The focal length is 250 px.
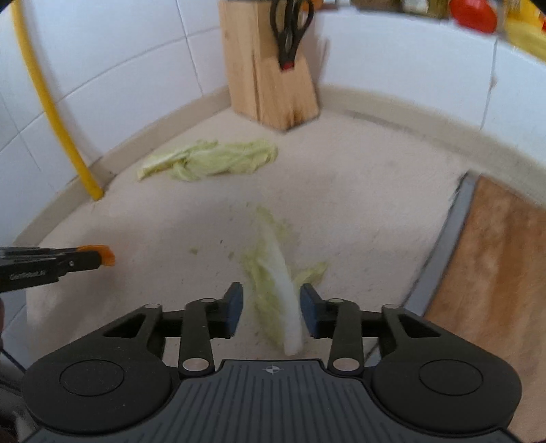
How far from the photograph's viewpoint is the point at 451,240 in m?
0.181

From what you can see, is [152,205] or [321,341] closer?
[321,341]

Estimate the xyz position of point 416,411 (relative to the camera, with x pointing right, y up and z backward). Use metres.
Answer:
(0.029, -0.037, -0.036)

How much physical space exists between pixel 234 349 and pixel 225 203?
0.502 ft

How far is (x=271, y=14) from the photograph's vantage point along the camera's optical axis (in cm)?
21.8

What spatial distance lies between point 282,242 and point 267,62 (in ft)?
0.784

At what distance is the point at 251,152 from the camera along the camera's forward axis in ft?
0.941

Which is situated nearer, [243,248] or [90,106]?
[243,248]

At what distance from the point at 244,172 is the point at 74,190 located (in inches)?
11.36

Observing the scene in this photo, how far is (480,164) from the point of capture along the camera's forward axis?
0.247 meters

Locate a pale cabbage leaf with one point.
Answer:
(285,290)

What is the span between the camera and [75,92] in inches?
9.97

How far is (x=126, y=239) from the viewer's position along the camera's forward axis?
0.254 metres

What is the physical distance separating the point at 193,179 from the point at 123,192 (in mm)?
121

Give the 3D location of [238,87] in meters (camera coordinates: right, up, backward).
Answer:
(-0.059, 0.231, -0.366)

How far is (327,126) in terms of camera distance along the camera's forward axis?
1.133 feet

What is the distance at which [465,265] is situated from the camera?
145mm

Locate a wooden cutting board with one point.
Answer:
(494, 256)

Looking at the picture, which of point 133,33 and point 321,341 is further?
point 133,33
